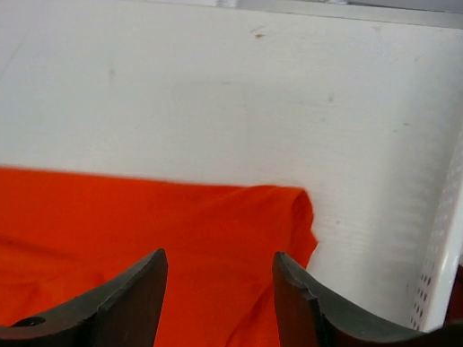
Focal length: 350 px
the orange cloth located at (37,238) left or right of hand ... left
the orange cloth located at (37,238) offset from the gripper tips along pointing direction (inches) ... 4
